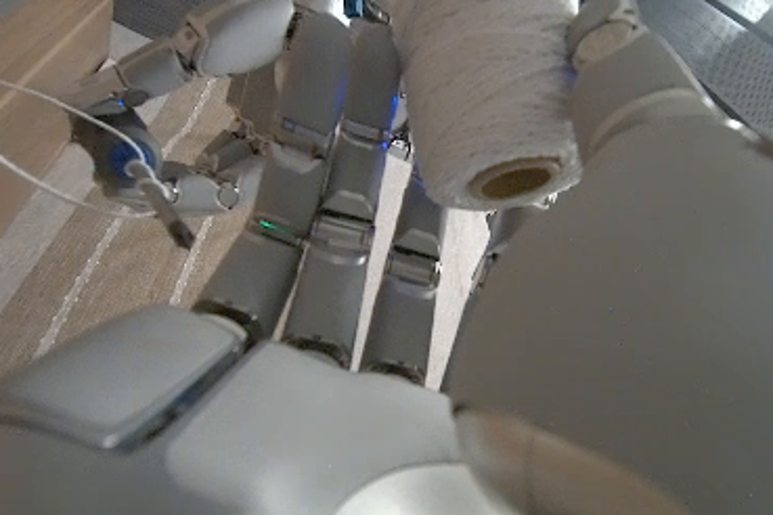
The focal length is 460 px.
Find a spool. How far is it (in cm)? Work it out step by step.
Position in the image: (484, 15)
Edges: (397, 45), (571, 21)
Size in pixels = √((571 - 397)² + (45 - 21)²) = 176 px
Actual size ≈ 4.4 cm
Distance = focal length × actual size / size in pixels = 460 × 4.4 / 176 = 11.5 cm
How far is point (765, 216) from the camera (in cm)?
6.1
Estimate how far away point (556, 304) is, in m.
0.07
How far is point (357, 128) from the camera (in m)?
0.12
